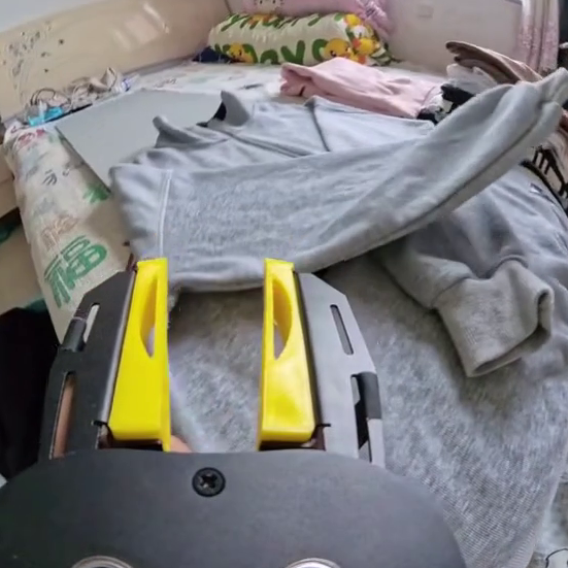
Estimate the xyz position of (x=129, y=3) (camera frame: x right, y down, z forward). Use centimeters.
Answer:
(-154.7, -318.3, 192.9)

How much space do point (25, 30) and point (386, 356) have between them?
3.72 m

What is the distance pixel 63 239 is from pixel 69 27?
10.410 ft

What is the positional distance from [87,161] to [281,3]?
8.370 feet

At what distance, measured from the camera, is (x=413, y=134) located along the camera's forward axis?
0.77 m

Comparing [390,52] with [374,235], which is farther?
[390,52]

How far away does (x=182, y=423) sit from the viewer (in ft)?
0.99

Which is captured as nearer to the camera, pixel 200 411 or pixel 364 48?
pixel 200 411

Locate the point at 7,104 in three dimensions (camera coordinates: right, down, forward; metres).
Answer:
(-2.559, -1.710, 1.526)

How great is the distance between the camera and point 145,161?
2.173ft

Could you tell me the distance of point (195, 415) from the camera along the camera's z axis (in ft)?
1.02

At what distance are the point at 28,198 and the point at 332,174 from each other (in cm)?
104.5

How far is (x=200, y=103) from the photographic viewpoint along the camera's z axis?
1170 mm

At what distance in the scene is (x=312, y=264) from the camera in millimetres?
392

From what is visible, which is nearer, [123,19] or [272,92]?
[272,92]

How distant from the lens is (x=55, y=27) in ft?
4.94

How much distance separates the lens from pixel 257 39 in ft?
6.63

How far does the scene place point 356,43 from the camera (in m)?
1.82

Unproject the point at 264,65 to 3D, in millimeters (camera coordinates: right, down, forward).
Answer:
(-73, -1811, 1994)

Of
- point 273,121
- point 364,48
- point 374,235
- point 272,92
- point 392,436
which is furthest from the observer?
point 364,48

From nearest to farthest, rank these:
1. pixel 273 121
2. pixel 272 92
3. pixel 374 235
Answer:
pixel 374 235
pixel 273 121
pixel 272 92

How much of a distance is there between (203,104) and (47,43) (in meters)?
2.49

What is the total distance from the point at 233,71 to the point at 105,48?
5.632 feet
